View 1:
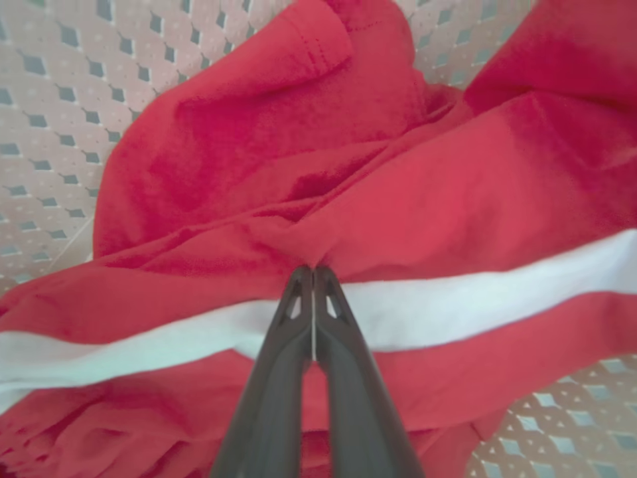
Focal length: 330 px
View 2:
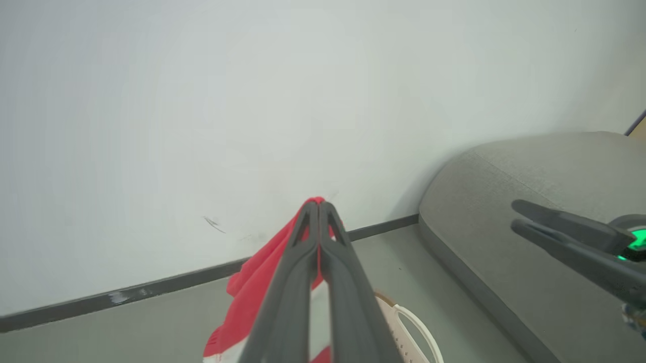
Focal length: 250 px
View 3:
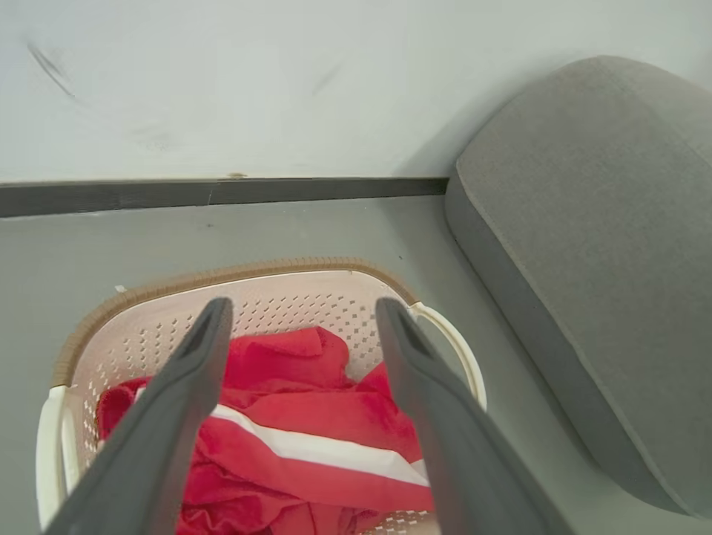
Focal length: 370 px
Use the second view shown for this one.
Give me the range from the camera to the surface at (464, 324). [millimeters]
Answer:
It's about 571mm away.
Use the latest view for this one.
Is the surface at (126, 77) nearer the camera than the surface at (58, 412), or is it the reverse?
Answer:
The surface at (58, 412) is closest.
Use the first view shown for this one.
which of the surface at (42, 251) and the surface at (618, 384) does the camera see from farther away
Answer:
The surface at (42, 251) is the more distant one.
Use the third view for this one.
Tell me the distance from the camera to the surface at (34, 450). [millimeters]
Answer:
269mm, roughly.
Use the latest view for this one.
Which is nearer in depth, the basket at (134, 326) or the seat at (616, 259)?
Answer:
It's the basket.
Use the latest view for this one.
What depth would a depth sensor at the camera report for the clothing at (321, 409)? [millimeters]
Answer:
317mm or so.
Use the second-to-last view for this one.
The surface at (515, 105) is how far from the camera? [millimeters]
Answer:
Maybe 653mm.
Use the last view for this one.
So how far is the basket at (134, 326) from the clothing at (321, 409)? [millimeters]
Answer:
Around 168mm.
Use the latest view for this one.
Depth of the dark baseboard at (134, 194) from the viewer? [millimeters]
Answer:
Its depth is about 412mm.
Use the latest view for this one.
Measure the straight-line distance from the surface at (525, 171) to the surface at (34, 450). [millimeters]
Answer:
My estimate is 622mm.
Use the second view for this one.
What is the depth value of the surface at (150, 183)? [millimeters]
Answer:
371mm from the camera.
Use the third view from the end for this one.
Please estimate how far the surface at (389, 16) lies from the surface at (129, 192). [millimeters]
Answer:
Around 128mm.
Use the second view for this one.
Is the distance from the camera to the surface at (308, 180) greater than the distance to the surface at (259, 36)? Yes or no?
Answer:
yes
